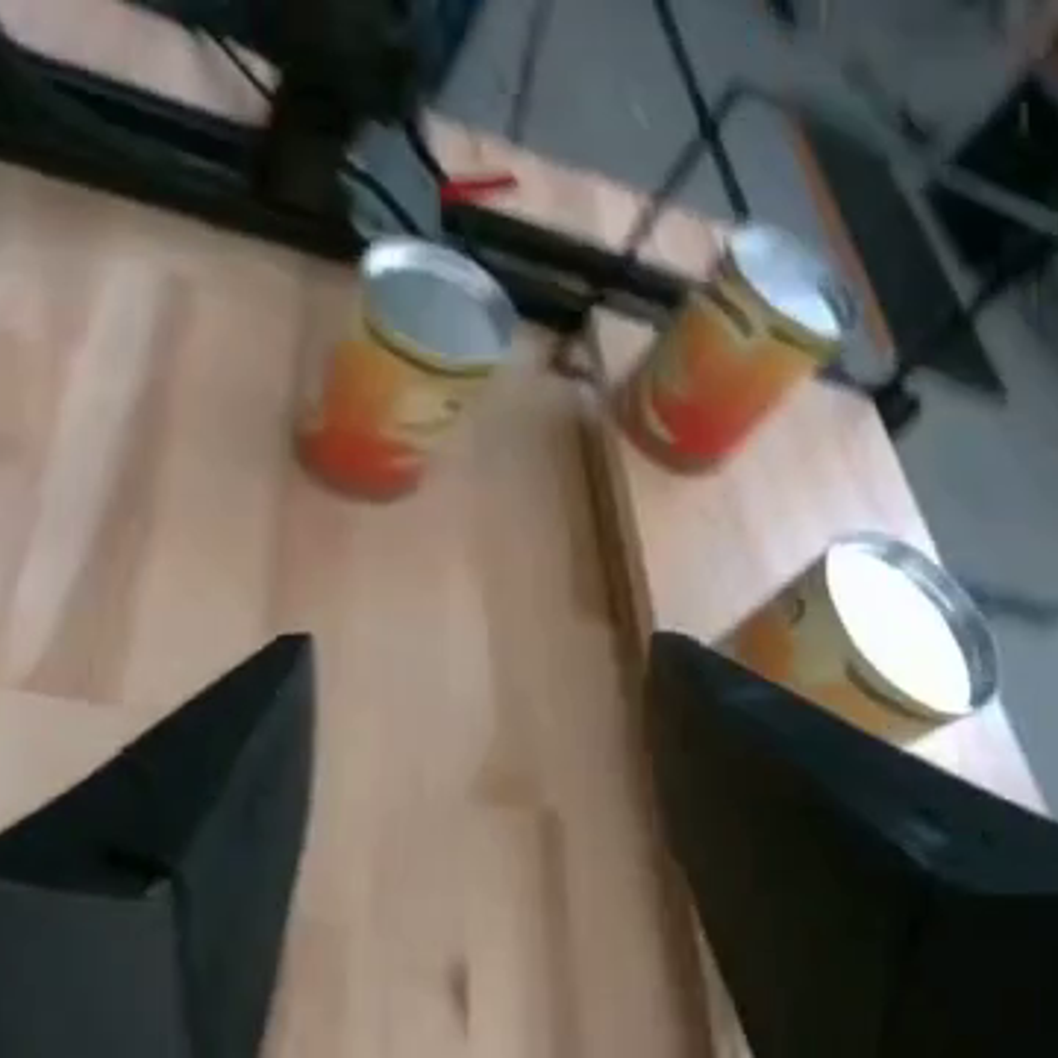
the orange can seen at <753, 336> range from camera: 40 centimeters
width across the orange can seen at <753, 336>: 6 centimeters
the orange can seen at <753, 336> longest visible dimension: 11 centimeters
